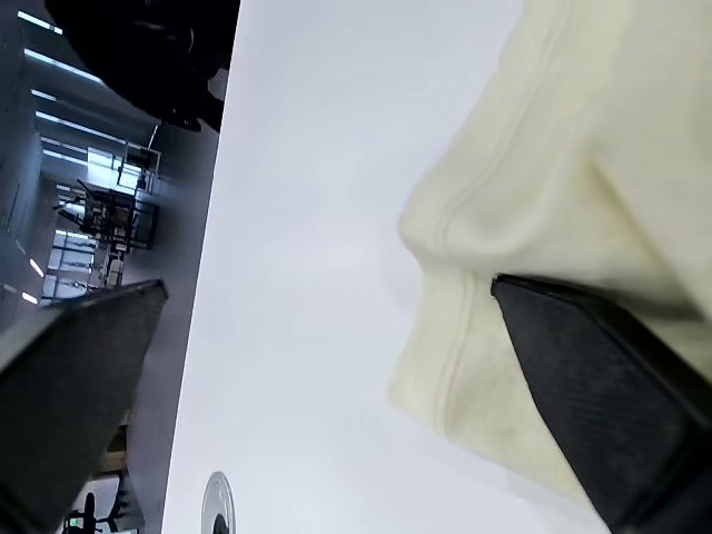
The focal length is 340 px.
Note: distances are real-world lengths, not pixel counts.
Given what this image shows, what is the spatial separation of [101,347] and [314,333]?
13.0cm

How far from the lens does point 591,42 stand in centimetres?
8.4

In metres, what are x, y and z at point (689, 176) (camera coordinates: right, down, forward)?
(0.064, -0.020, 0.064)

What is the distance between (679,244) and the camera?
64mm

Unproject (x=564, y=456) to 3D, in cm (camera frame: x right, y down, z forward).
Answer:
(4.1, 3.4, 6.6)

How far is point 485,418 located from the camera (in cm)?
9.6

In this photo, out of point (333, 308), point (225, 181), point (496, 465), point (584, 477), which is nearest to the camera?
point (584, 477)

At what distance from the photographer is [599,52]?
82 millimetres

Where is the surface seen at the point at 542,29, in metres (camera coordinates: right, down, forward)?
(0.054, -0.073, 0.096)

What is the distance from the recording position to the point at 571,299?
0.064 meters

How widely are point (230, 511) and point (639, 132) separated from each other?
0.306 meters

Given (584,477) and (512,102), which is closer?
(584,477)

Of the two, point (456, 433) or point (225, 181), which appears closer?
point (456, 433)

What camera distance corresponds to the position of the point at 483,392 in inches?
3.81

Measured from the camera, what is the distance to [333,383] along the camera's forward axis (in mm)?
170

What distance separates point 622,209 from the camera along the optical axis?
0.072 meters

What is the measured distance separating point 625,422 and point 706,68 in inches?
2.80

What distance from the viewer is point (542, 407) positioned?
2.82 inches

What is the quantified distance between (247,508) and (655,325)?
254 mm

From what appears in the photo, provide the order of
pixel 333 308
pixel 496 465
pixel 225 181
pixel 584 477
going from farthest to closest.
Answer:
pixel 225 181 > pixel 333 308 > pixel 496 465 > pixel 584 477

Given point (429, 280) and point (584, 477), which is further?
point (429, 280)

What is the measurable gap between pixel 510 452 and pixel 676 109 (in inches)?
3.41

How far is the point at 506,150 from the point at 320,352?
131mm
